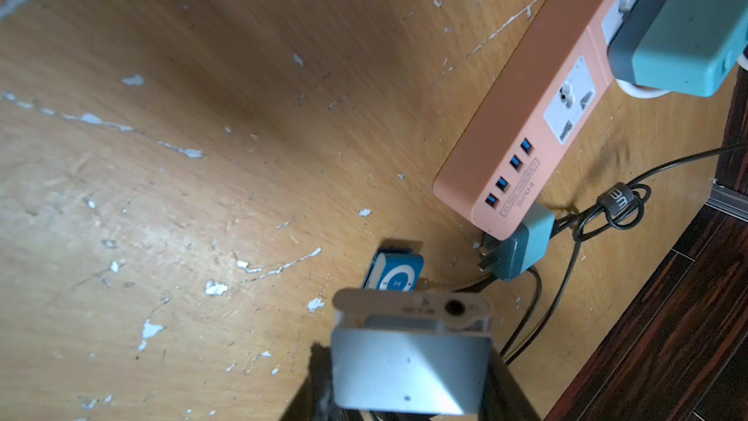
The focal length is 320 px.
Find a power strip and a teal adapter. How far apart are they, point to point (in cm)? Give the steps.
Power strip: pixel (545, 94), depth ≈ 15.5 cm
Teal adapter: pixel (678, 44), depth ≈ 14.7 cm
Offset in the image plane ≈ 6.1 cm
Depth offset = 15.5 - 14.7 = 0.8 cm
Straight-line distance = √(offset in the image plane² + depth offset²) = √(6.1² + 0.8²) = 6.2 cm
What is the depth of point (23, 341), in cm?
10.4
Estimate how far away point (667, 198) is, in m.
0.46
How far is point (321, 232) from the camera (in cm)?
15.2
